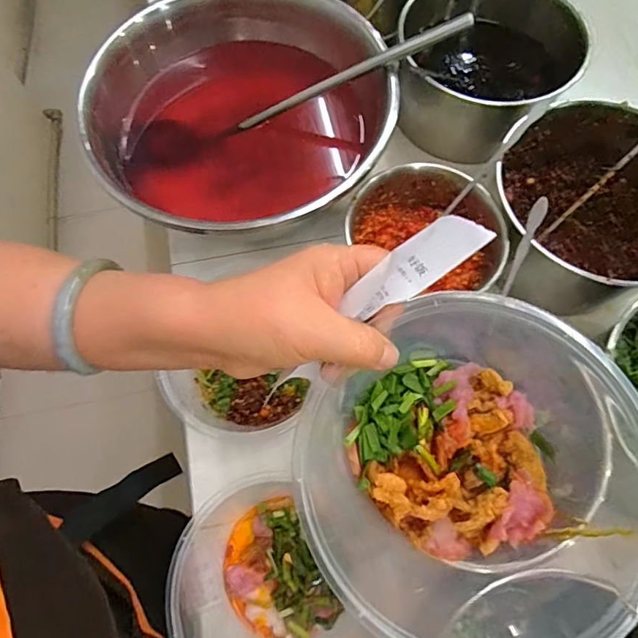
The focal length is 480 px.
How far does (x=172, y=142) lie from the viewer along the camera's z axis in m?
0.583

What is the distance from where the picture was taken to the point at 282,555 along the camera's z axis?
47.1 cm

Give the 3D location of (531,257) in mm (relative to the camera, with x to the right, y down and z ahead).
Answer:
(208, -62, 481)

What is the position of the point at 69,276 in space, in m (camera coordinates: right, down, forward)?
(-0.151, -0.026, 0.278)

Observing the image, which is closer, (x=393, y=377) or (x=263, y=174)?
(x=393, y=377)

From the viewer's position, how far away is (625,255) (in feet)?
1.907

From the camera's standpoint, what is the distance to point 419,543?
321 mm

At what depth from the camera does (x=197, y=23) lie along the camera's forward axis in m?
0.585

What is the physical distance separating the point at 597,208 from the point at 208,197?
0.470 m

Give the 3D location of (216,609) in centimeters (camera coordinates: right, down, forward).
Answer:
(-9.8, 27.2, 47.5)

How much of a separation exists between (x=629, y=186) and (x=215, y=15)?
0.553m

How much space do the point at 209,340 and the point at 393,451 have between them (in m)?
0.148

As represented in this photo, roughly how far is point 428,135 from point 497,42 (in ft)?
0.546

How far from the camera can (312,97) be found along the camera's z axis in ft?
1.793

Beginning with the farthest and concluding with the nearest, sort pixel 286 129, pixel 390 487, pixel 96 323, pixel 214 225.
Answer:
pixel 286 129, pixel 214 225, pixel 390 487, pixel 96 323

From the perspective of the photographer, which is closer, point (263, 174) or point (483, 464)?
point (483, 464)

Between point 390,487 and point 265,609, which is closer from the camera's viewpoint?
point 390,487

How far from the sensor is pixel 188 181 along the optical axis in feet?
1.896

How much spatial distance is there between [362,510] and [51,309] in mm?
352

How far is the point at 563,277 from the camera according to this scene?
489 mm

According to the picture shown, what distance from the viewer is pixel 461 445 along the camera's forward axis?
0.323 meters

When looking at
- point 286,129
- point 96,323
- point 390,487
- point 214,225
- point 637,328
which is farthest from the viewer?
point 286,129

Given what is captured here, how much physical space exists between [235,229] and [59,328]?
0.220 metres
